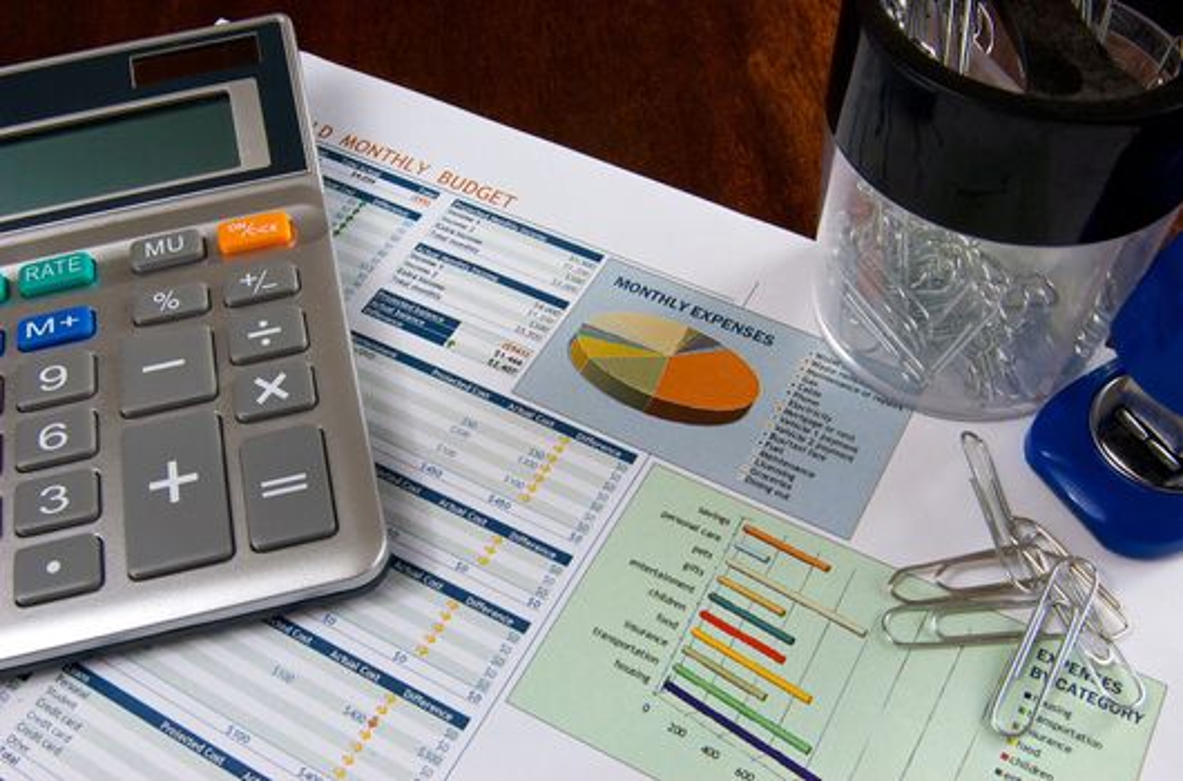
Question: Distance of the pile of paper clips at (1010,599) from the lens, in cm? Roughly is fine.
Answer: approx. 31 cm

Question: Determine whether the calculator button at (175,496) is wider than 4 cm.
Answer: no

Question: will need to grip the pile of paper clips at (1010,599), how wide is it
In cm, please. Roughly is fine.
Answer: approx. 4 cm

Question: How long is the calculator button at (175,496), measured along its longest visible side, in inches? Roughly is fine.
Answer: approx. 1 in

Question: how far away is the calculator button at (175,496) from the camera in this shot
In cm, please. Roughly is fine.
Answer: approx. 32 cm

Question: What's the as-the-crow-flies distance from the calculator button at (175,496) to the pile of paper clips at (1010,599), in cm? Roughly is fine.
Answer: approx. 14 cm

